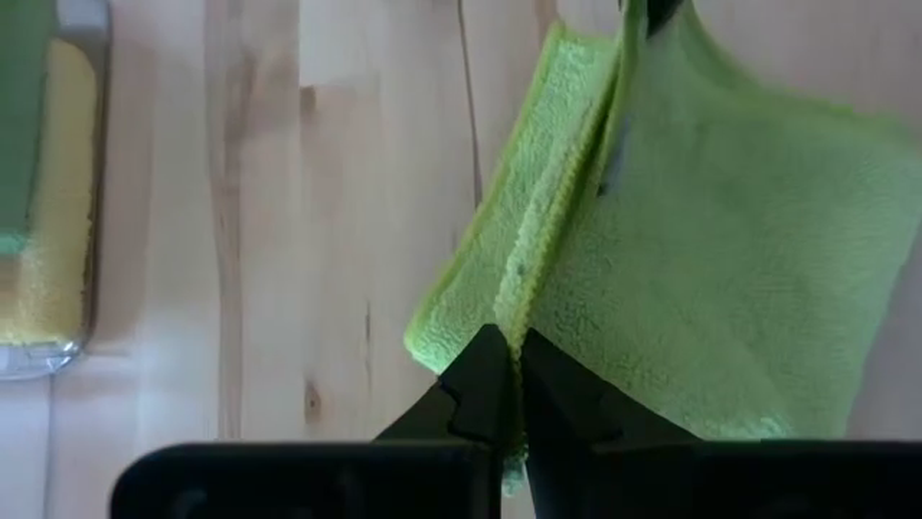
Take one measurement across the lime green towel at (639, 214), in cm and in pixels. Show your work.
Physical size ≈ 14.8 cm
Endpoints: (500, 164), (886, 304)
Apparent size = sqrt((886 - 500)^2 + (304 - 164)^2) = 411 px
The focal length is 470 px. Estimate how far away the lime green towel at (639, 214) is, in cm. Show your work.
Depth = focal length * physical size / apparent size = 470 * 14.8 / 411 = 16.9 cm
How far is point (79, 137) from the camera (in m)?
0.24
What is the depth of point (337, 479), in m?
0.04
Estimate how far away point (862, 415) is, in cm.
15.9
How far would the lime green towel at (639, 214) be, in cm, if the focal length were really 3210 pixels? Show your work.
Depth = focal length * physical size / apparent size = 3210 * 14.8 / 411 = 115.6 cm
